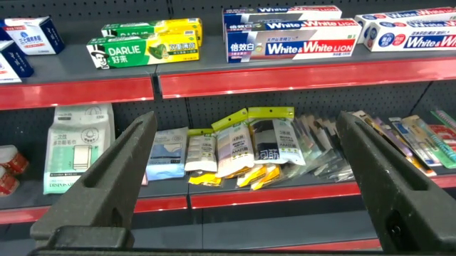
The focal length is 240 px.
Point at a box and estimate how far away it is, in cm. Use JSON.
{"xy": [308, 39], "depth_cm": 39.9}
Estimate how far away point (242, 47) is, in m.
0.40
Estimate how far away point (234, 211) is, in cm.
103.1
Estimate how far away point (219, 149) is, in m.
0.78
